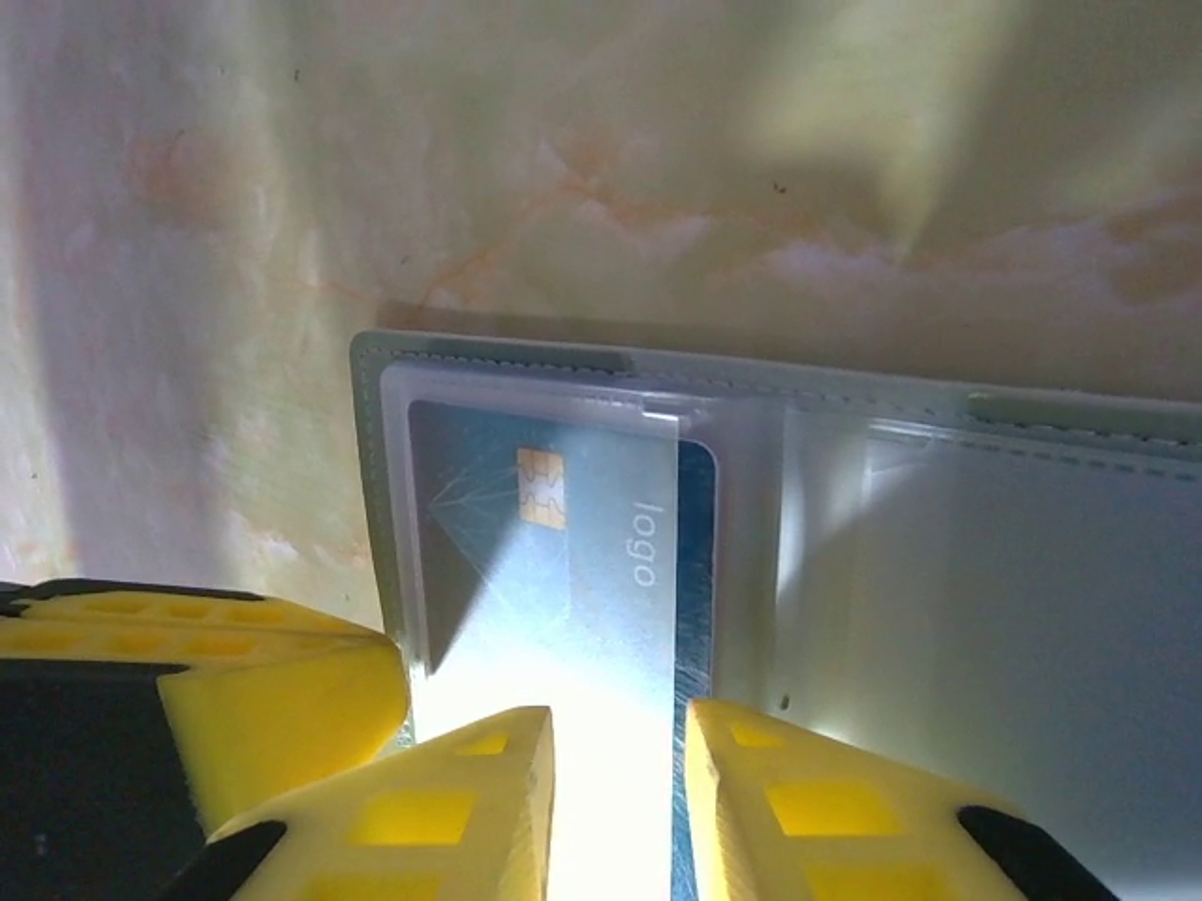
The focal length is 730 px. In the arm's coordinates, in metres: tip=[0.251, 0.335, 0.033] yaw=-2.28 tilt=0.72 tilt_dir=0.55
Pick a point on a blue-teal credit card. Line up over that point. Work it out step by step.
Blue-teal credit card: at (564, 545)
Spot straight below the gripper: (655, 710)
Gap right in the picture ≈ -0.014 m
Gap up in the picture ≈ 0.021 m
Picture right, in the arm's axes = (cos(yaw), sin(yaw)) = (cos(-2.28), sin(-2.28)) = (-0.651, -0.759)
Picture up, in the arm's axes = (-sin(yaw), cos(yaw)) = (0.759, -0.651)
Move = gap right × picture right + gap up × picture up = -0.014 × (-0.651, -0.759) + 0.021 × (0.759, -0.651) = (0.025, -0.003) m
New position = tip + move = (0.251, 0.335) + (0.025, -0.003) = (0.276, 0.332) m
Length of the move = √(0.025² + (-0.003)²) = 0.025 m
Lined up already (within 0.02 m)? 0.025 ≥ 0.02, so no
